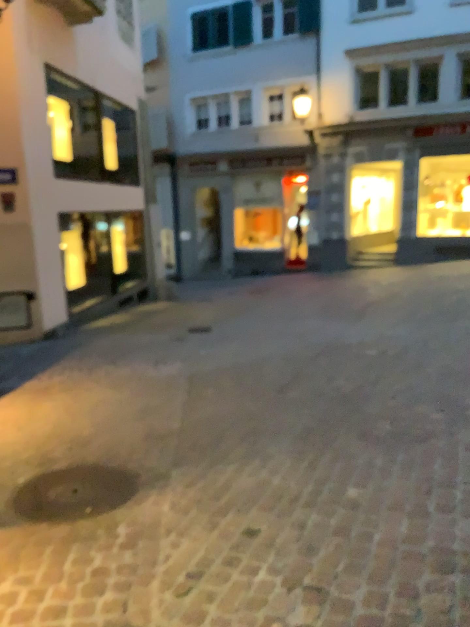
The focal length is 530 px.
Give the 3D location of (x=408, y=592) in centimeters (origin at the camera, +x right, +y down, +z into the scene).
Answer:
(63, 103, 190)

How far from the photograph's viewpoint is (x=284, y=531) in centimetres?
240

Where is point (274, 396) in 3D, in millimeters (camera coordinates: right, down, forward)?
(338, 757, 4449)

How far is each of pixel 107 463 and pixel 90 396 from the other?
4.97ft

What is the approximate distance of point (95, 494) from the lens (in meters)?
2.96

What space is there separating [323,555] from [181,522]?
76 centimetres

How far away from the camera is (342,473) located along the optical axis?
292 cm

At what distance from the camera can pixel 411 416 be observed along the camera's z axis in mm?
3602

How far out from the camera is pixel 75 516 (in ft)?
8.96

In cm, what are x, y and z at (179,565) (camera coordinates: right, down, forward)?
(-23, 110, 224)

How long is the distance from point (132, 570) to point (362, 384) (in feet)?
8.94

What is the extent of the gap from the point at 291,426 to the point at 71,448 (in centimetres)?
154

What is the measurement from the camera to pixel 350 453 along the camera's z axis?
316cm

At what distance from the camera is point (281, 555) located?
2.21 m

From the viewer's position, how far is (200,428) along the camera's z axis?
390 cm

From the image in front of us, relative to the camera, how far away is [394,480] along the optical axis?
2752 mm
